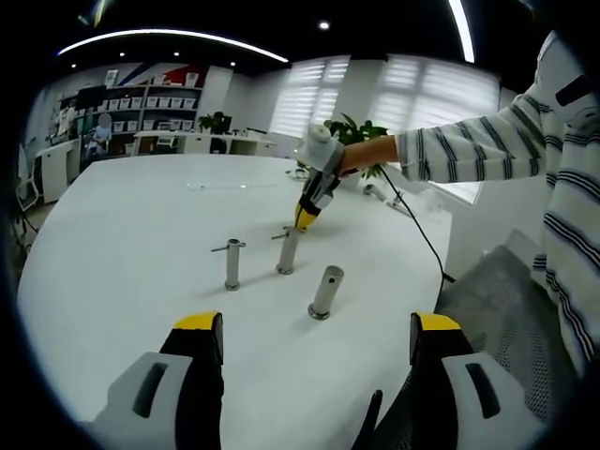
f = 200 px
If I'm looking through this camera, how far away is the point at 172,208, in cm? Answer in a sentence.
The point at 172,208 lies at roughly 33.6 centimetres from the camera.
Estimate the distance between the camera and the point at 399,68. In cm, please. Answer in a sentence.
In this image, the depth of the point at 399,68 is roughly 196.7 centimetres.
Need depth of the point at 314,161 from the camera. In cm, please. Tell me briefly.
The point at 314,161 is at a depth of 30.7 centimetres.
depth from camera for the point at 293,247
In cm, please. Answer in a sentence.
The distance from the camera to the point at 293,247 comes out to 25.7 centimetres.
The point at 284,82 is how far from the camera, in cm? Answer in a sentence.
The point at 284,82 has a depth from the camera of 356.8 centimetres.
